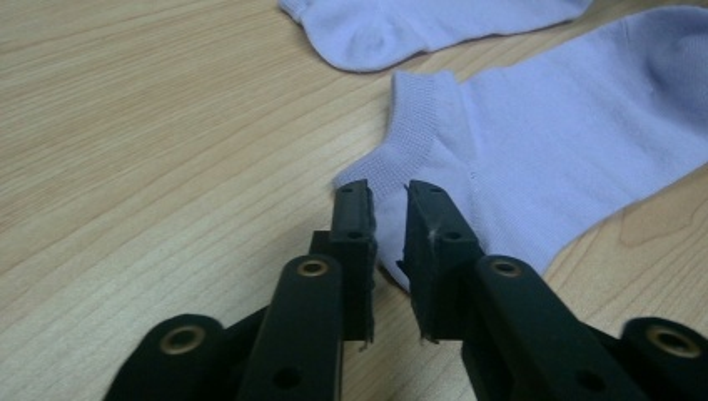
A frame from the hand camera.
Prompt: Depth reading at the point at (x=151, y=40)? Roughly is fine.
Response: 17 cm.

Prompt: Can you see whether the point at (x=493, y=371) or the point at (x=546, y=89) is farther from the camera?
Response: The point at (x=546, y=89).

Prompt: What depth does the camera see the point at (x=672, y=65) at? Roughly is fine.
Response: 16 cm.

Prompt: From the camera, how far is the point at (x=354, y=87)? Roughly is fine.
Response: 16 cm.

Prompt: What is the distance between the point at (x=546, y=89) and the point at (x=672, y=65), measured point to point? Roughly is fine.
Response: 6 cm.

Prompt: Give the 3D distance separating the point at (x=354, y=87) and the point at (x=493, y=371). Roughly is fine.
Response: 13 cm.

